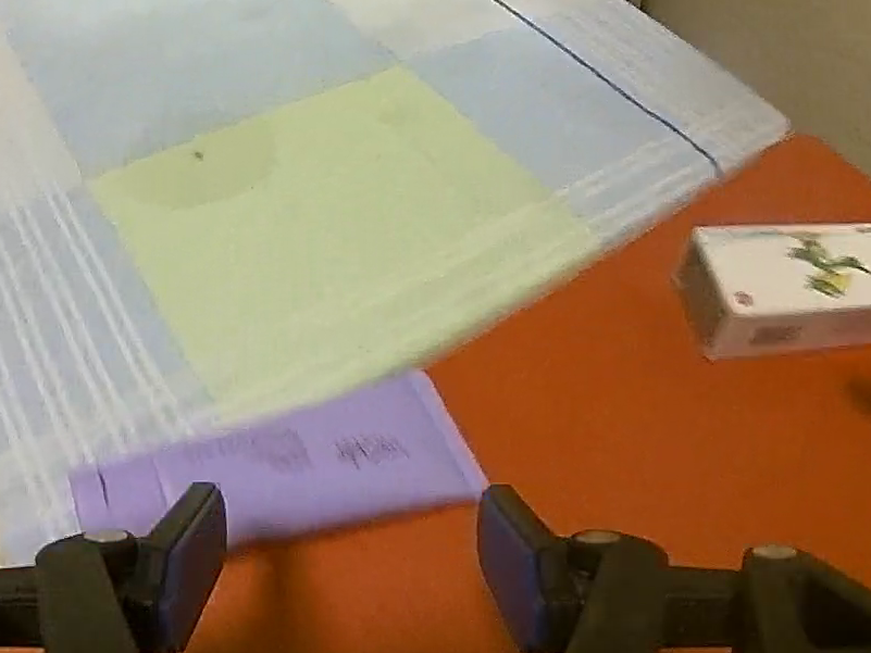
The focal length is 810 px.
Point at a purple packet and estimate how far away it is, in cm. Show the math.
Pixel: (368, 454)
Edges: (265, 419), (288, 536)
Size in the image = √((288 − 265)² + (536 − 419)²) = 119 px
Physical size ≈ 3.2 cm
Distance from the camera = focal length × physical size ÷ size in the image = 810 × 3.2 ÷ 119 = 21.8 cm
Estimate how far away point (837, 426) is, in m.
0.24
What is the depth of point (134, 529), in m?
0.19
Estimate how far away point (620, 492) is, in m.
0.23
